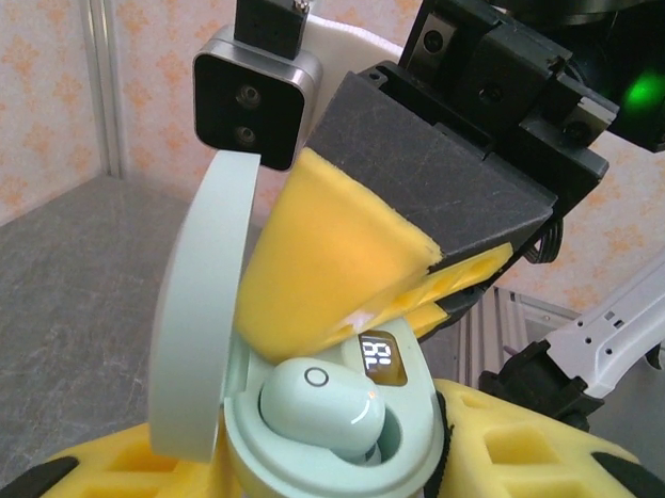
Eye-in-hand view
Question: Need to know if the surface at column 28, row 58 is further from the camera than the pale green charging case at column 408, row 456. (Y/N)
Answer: Y.

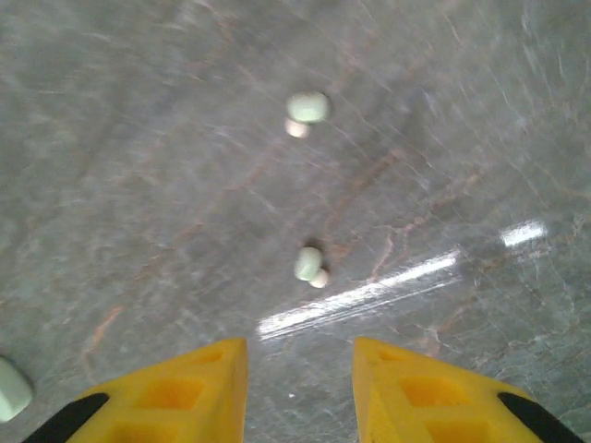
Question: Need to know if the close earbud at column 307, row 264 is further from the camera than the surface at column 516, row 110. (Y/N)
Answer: Y.

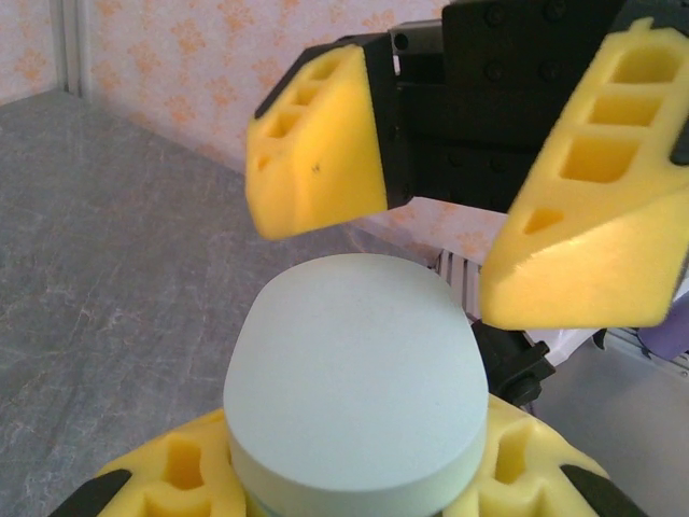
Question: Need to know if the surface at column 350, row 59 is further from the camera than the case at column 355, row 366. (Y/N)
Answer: Y.

